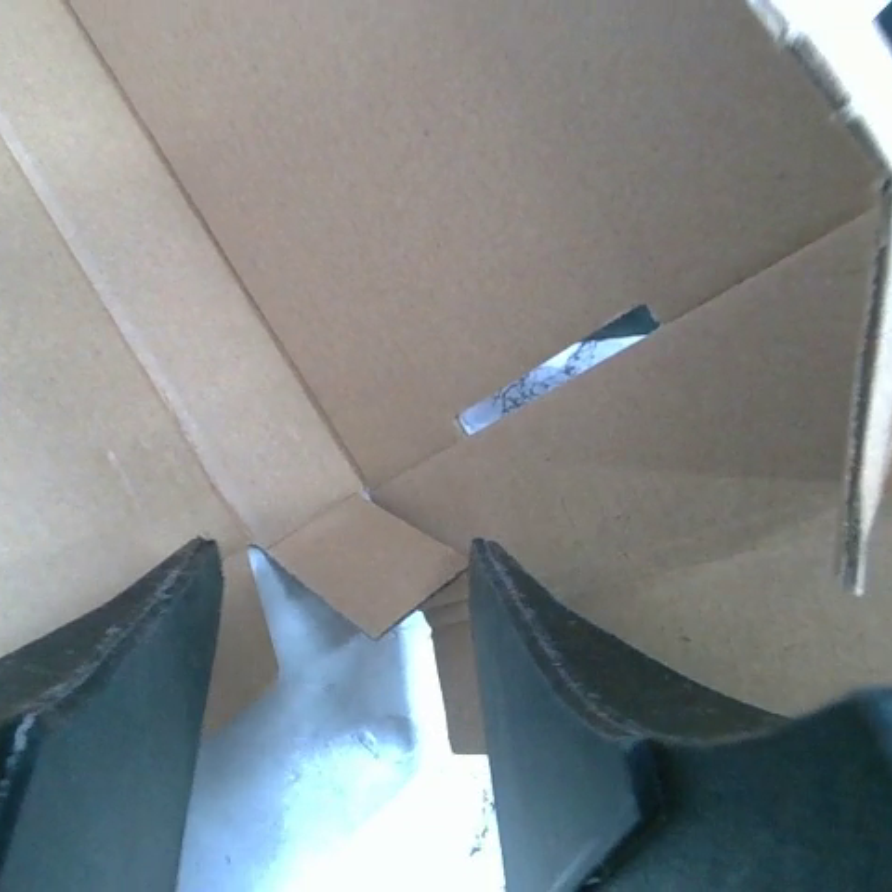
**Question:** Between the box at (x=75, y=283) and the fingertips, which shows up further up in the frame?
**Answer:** The box at (x=75, y=283)

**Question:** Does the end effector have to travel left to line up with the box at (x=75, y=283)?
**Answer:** Yes

